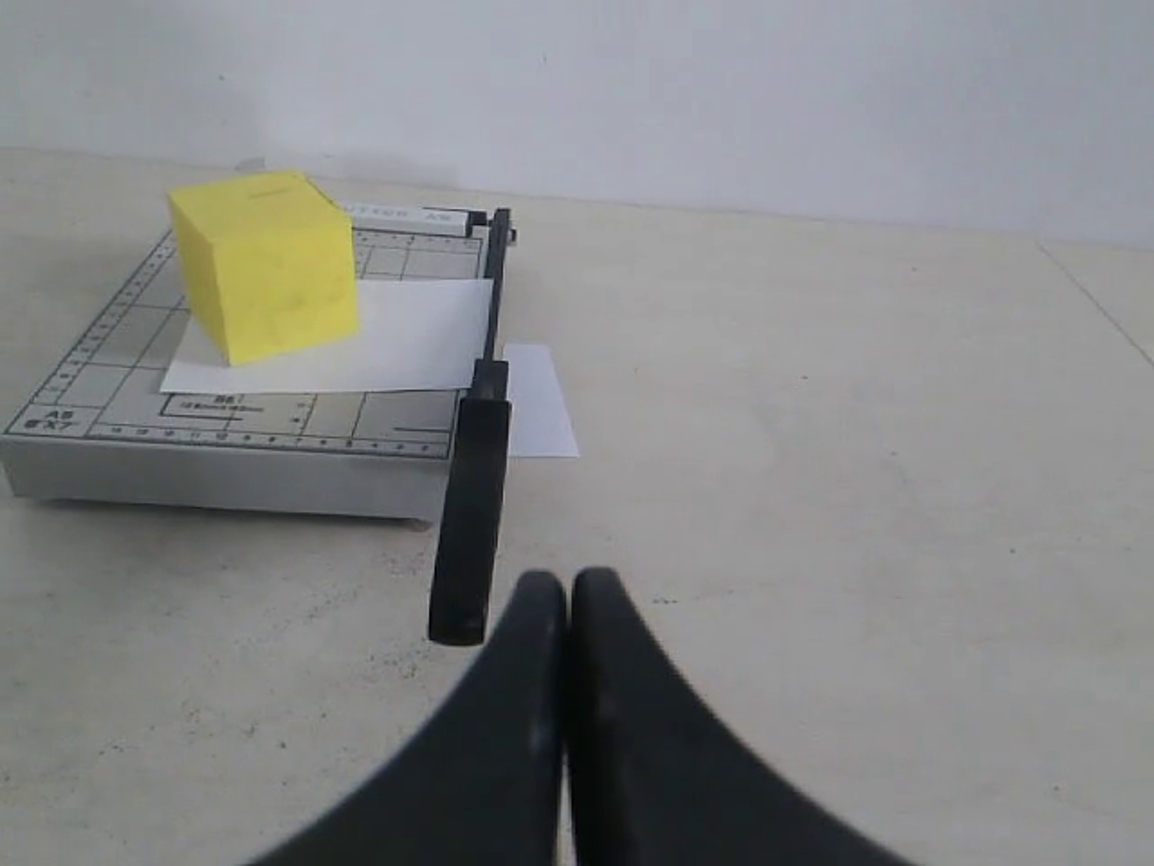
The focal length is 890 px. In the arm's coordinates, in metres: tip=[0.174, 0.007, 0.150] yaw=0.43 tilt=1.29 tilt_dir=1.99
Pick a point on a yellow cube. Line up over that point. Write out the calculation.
Yellow cube: pixel (262, 239)
Going straight down, the gripper lands: below the picture
Gap right in the picture ~ -0.124 m
Gap up in the picture ~ 0.260 m
Picture right, in the arm's axes = (cos(yaw), sin(yaw)) = (cos(0.43), sin(0.43)) = (0.909, 0.417)
Picture up, in the arm's axes = (-sin(yaw), cos(yaw)) = (-0.417, 0.909)
Move = gap right * picture right + gap up * picture up = -0.124 * (0.909, 0.417) + 0.260 * (-0.417, 0.909) = (-0.221, 0.185) m
Goal = tip + move = (0.174, 0.007) + (-0.221, 0.185) = (-0.047, 0.192) m
Length of the move = sqrt((-0.221)**2 + 0.185**2) = 0.288 m
Lined up to begin with (within 0.02 m)? 0.288 >= 0.02, so no
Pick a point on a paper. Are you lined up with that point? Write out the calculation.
Paper: pixel (419, 341)
Going straight down, the gripper lands: below the picture
Gap right in the picture ~ -0.064 m
Gap up in the picture ~ 0.281 m
Picture right, in the arm's axes = (cos(yaw), sin(yaw)) = (cos(0.43), sin(0.43)) = (0.909, 0.417)
Picture up, in the arm's axes = (-sin(yaw), cos(yaw)) = (-0.417, 0.909)
Move = gap right * picture right + gap up * picture up = -0.064 * (0.909, 0.417) + 0.281 * (-0.417, 0.909) = (-0.175, 0.229) m
Goal = tip + move = (0.174, 0.007) + (-0.175, 0.229) = (-0.001, 0.236) m
Length of the move = sqrt((-0.175)**2 + 0.229**2) = 0.288 m
Lined up (within 0.02 m)? 0.288 >= 0.02, so no
